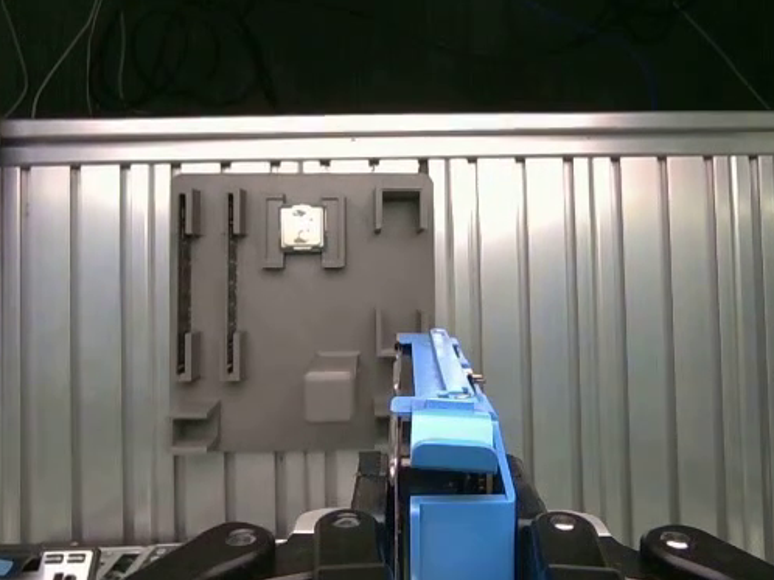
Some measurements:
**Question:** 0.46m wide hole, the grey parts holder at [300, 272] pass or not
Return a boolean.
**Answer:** True

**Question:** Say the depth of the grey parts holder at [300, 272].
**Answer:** 48.2cm

